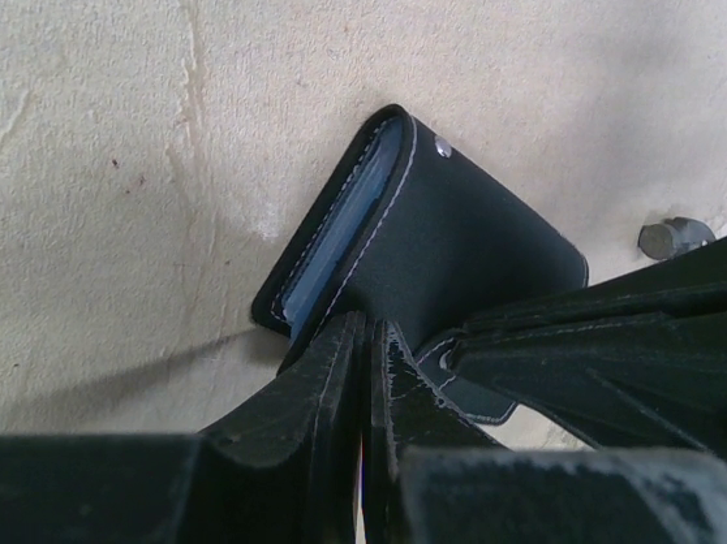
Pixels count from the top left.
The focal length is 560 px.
How far apart are the fingertips and the black card holder at (421,247)?
=> 3.2 centimetres
